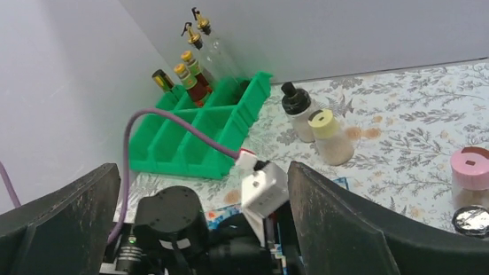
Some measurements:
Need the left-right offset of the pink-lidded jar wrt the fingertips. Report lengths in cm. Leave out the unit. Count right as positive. 33.9
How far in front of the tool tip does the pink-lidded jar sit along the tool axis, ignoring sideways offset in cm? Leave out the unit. 16.9
